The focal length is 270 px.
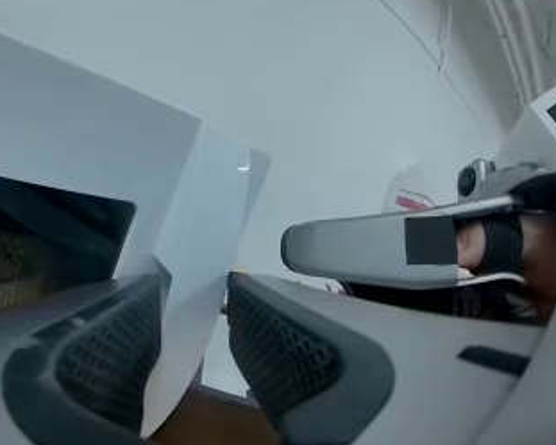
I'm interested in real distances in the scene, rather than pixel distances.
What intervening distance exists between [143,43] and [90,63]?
0.21m

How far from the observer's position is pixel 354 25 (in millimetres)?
1309

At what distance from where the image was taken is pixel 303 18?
43.19 inches

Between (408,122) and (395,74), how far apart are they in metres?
0.38

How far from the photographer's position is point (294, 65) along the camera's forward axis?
3.798 ft

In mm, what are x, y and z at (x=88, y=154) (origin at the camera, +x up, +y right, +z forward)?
(22, -69, 81)

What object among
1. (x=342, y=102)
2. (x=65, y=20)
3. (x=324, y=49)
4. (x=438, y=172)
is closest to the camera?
(x=65, y=20)

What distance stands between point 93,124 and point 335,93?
4.899 feet

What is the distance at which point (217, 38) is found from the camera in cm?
89.3

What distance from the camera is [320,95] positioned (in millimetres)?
1316

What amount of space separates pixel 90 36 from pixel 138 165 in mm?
969

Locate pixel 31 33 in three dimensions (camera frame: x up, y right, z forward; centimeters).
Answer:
(58.9, -78.5, 48.7)

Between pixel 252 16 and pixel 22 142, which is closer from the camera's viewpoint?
pixel 22 142

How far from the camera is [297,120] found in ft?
4.20

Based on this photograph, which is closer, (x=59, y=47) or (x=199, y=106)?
(x=59, y=47)

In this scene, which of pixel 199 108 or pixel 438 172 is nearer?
pixel 199 108

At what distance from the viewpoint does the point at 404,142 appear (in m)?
1.93

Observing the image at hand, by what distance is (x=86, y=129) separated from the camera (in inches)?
3.05

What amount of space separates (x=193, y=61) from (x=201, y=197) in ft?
3.31

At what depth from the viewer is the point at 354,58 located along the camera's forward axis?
138.1cm

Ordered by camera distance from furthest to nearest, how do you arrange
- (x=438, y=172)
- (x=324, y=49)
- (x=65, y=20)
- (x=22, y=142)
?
(x=438, y=172) > (x=324, y=49) > (x=65, y=20) > (x=22, y=142)

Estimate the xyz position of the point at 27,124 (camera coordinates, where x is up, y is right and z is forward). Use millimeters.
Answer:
(30, -87, 64)

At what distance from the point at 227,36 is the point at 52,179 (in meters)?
1.12
